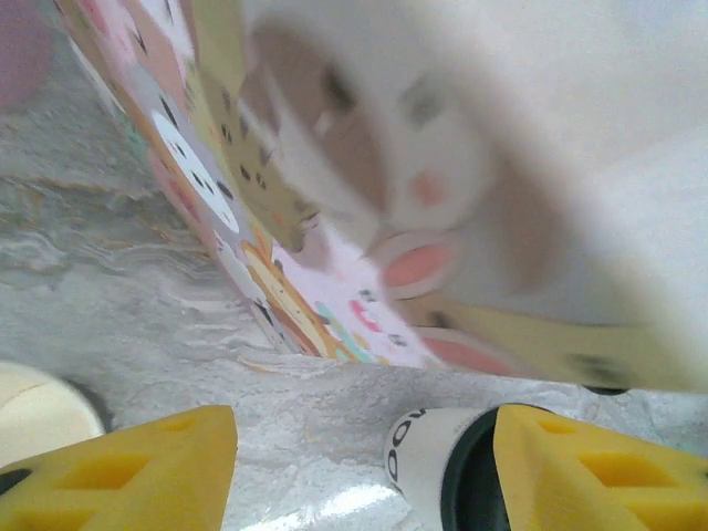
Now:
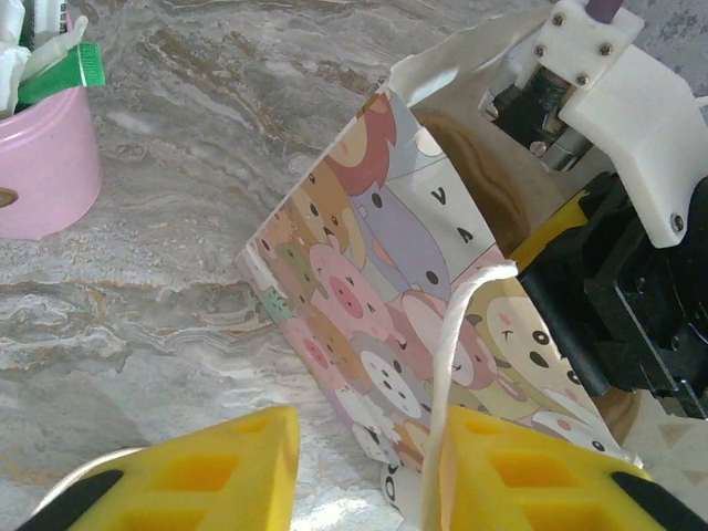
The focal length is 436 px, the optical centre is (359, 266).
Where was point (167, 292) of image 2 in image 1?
[123, 199]
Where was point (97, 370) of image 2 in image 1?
[26, 284]
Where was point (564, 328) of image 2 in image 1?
moved
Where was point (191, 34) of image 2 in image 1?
out of view
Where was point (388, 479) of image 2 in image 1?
[392, 453]
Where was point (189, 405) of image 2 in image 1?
[141, 338]
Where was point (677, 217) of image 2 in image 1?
out of view
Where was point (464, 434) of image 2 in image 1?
on the gripper
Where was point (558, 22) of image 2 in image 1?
moved
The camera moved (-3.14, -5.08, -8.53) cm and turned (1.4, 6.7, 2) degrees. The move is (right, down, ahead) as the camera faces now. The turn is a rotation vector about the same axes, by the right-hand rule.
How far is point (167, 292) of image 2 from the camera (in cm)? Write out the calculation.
In image 1: (123, 199)
Lens distortion: small
Corrected for the turn = (123, 199) rotated by (-1.4, -6.7, -2) degrees = (51, 215)
Disparity in x = 51 − 167 = -116 px
Pixels from centre = 51 − 359 = -308 px
Depth = (focal length × move right − pixels from centre × move ahead) ÷ disparity = (436 × (-3.14) − (-308) × (-8.53)) ÷ (-116) = (-1369.04 − 2627.24) ÷ (-116) = -3996.28 ÷ (-116) = 34.5 cm
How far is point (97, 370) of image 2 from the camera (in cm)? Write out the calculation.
In image 1: (26, 284)
Lens distortion: small
Corrected for the turn = (26, 284) rotated by (-1.4, -6.7, -2) degrees = (-63, 311)
Disparity in x = -63 − 97 = -160 px
Pixels from centre = -63 − 359 = -422 px
Depth = (focal length × move right − pixels from centre × move ahead) ÷ disparity = (436 × (-3.14) − (-422) × (-8.53)) ÷ (-160) = (-1369.04 − 3599.66) ÷ (-160) = -4968.7 ÷ (-160) = 31.1 cm
